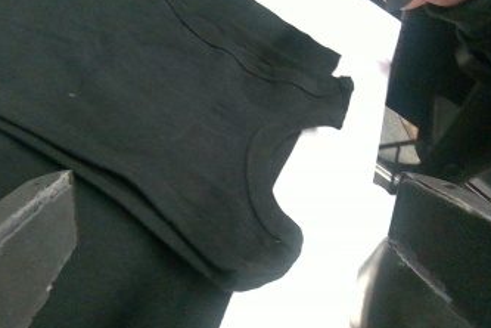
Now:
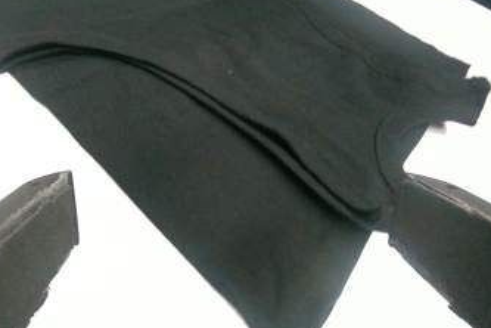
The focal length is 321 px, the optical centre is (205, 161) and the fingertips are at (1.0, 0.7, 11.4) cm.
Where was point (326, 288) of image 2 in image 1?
out of view
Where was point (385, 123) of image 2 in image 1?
[257, 137]
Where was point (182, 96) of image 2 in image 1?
out of view
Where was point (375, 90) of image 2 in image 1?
[248, 97]
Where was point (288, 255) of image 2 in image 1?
out of view
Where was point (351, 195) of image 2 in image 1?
[214, 244]
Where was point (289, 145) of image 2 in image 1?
[140, 190]
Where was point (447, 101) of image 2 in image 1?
[318, 102]
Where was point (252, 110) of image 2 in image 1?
[97, 146]
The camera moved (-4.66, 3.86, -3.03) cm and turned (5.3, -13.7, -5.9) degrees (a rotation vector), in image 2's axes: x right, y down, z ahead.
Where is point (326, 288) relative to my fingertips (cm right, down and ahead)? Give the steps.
Same point in image 1: out of view, so can't triangulate
Depth by eye: about 15.2 cm
Right of the camera = (x - centre x) * depth / focal length = (326 - 205) * 15.2 / 321 = 5.7 cm
Down from the camera = (y - centre y) * depth / focal length = (288 - 161) * 15.2 / 321 = 6.0 cm
Offset = (right, down, depth) - fingertips = (5.7, 6.0, 15.2) - (1.0, 0.7, 11.4) = (4.7, 5.3, 3.8) cm
Would closing now pinch that exact spot? no
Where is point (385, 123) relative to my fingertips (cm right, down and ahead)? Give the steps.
Same point in image 1: (257, 137)
Lens distortion: small
With the camera's turn undone = (257, 137) rotated by (-5.3, 13.7, 5.9) degrees = (341, 176)
Shift in y = 176 - 123 = 53 px
Pixels from centre = 176 - 161 = 15 px
Depth = (focal length * move down - pixels from centre * move ahead) / shift = (321 * 3.86 - 15 * (-3.03)) / 53 = (1239.06 - (-45.45)) / 53 = 1284.51 / 53 = 24.2 cm
Right of the camera: about 13.7 cm
Down from the camera: about -2.9 cm
Offset = (right, down, depth) - fingertips = (13.7, -2.9, 24.2) - (1.0, 0.7, 11.4) = (12.7, -3.6, 12.8) cm
Would closing now pinch that exact spot? no
